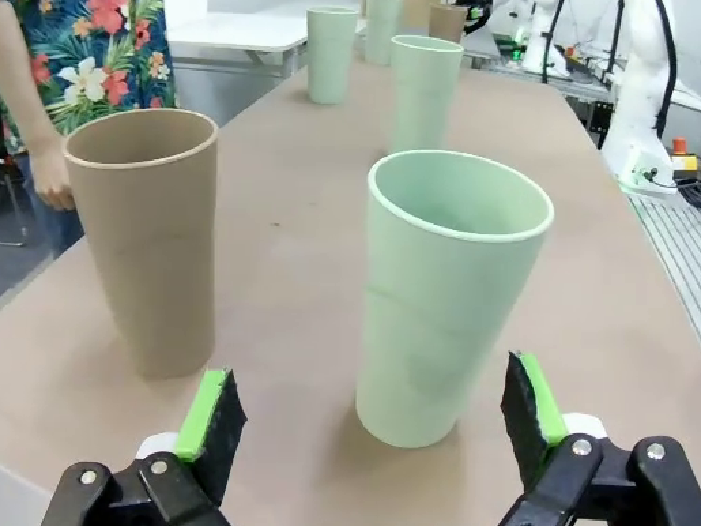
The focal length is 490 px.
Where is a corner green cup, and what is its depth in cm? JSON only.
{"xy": [330, 23], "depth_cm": 75.4}
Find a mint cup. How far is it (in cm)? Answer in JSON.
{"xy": [433, 245], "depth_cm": 19.6}
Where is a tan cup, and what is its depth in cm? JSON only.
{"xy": [143, 166], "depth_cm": 22.5}
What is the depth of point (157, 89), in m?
0.843
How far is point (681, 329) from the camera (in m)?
0.377
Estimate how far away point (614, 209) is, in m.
0.576
